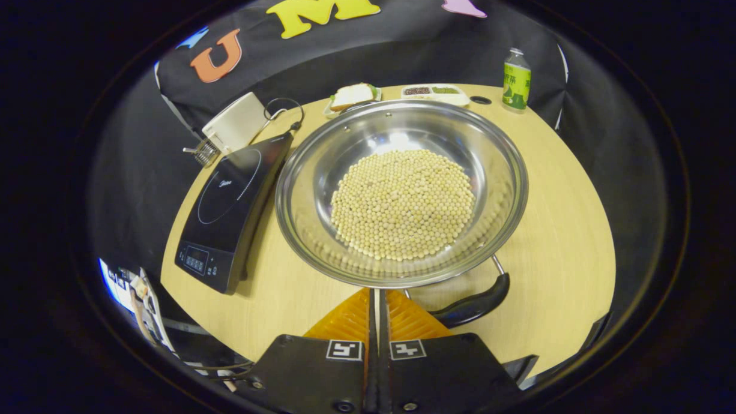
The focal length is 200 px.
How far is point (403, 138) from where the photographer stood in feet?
0.80

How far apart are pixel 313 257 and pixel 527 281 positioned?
0.23m

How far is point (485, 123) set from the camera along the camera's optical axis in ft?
0.55

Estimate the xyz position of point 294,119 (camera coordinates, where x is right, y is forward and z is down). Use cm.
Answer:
(-24.2, 54.6, -32.8)

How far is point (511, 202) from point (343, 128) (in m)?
0.22

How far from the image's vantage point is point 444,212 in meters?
0.19

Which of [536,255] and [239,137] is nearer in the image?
[536,255]

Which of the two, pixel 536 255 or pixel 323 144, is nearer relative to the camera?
pixel 536 255

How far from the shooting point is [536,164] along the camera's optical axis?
0.23 m

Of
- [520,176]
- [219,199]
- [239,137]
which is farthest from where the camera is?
[239,137]

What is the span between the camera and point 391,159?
0.806ft

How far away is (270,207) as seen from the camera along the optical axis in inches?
12.59

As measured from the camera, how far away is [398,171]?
23.5 centimetres

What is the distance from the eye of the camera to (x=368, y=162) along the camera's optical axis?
9.97 inches

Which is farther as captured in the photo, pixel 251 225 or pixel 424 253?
pixel 251 225

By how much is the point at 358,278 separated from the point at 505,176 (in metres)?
0.17

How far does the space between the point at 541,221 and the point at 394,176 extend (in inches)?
8.39

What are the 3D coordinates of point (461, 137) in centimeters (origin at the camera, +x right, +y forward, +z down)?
(11.2, 20.2, -9.7)

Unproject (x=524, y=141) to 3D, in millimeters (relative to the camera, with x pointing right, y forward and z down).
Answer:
(294, 259, -147)

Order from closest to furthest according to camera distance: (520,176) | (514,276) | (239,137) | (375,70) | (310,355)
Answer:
(310,355) → (520,176) → (514,276) → (239,137) → (375,70)

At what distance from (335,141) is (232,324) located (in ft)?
1.22

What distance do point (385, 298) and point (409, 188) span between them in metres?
0.14

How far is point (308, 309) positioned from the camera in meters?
0.20
